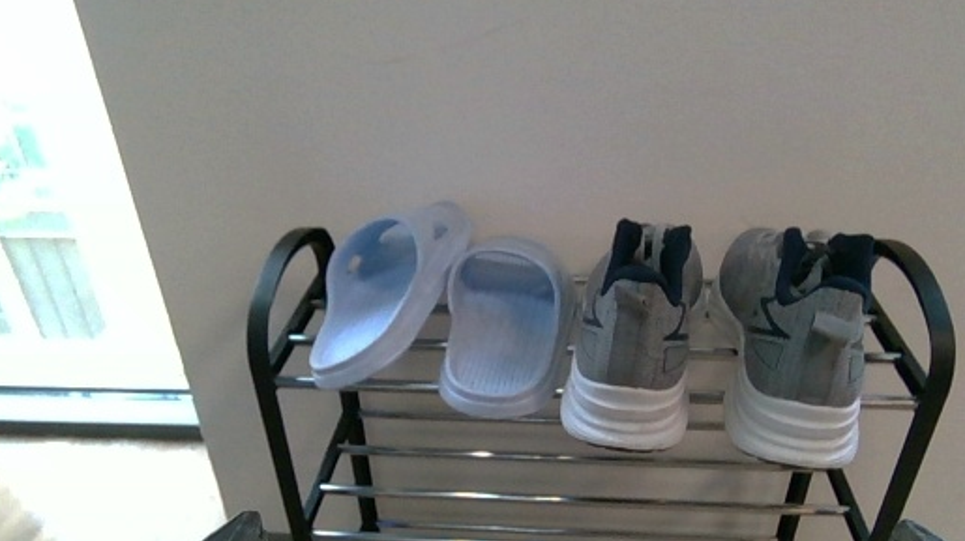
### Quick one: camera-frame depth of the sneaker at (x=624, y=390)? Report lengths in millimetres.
It's roughly 469 mm from the lens.

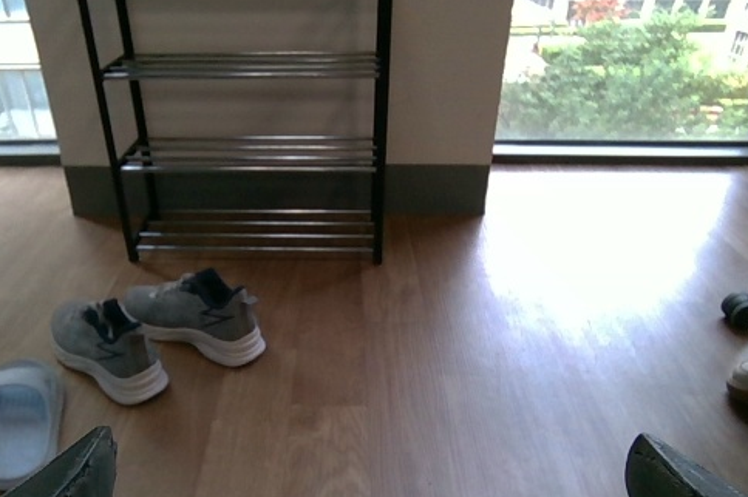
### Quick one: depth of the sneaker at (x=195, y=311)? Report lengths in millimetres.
It's roughly 945 mm from the lens.

